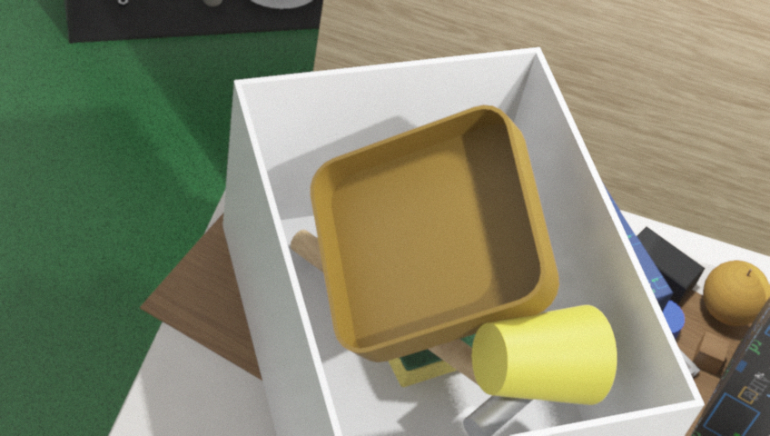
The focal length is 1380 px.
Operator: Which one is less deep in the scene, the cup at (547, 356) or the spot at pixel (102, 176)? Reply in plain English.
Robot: Closer: the cup at (547, 356)
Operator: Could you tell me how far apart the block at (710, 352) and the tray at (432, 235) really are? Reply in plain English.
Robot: ~0.33 m
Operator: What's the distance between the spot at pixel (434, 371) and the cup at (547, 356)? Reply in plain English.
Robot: Best guess: 0.20 m.
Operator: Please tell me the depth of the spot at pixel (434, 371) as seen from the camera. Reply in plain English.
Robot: The depth is 1.33 m.
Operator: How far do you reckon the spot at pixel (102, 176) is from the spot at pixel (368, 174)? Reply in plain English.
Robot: The distance is about 1.11 m.
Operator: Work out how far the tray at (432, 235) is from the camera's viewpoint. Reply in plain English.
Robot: That's 1.25 m.
